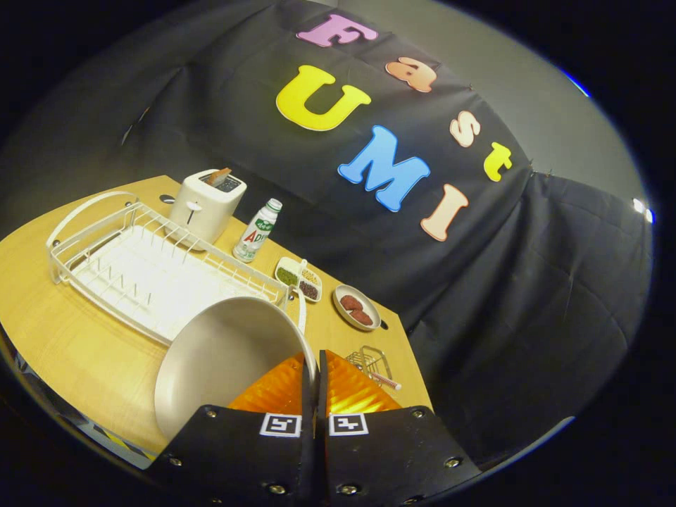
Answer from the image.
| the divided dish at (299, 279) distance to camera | 67cm |
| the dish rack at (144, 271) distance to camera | 32cm |
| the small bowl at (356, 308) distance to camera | 73cm |
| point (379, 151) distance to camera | 86cm |
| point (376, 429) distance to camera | 6cm |
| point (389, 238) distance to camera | 103cm |
